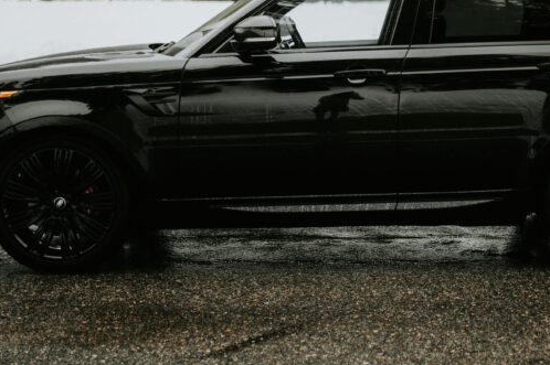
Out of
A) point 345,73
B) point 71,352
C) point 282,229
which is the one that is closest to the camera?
point 71,352

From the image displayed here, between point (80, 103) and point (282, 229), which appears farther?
point (282, 229)

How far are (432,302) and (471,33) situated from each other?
1.63 meters

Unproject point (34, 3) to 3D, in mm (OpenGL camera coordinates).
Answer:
(-5324, 4000, -23065)

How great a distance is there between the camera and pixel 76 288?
18.9ft

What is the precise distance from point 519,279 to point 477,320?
877mm

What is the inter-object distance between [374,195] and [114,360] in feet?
6.46

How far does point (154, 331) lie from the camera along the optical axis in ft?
16.1

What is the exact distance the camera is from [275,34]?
5.69 m

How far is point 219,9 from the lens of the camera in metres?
22.3

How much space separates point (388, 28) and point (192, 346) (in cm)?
232

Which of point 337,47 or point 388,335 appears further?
point 337,47

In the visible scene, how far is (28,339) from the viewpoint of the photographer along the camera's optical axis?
15.9 ft

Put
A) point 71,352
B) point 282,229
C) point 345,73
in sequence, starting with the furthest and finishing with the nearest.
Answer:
point 282,229 → point 345,73 → point 71,352

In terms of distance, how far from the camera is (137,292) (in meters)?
5.63

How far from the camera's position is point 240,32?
5.69 metres

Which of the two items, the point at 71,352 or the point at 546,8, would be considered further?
the point at 546,8

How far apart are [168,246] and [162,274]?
0.79 m

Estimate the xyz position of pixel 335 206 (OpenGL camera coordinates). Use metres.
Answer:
(0.35, -0.14, -5.87)

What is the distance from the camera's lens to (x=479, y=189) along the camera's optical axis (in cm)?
585

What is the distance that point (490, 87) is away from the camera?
5.73 metres

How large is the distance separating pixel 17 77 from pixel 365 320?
2.50 m

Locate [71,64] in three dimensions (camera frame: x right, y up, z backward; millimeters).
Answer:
(-1182, 693, -6044)
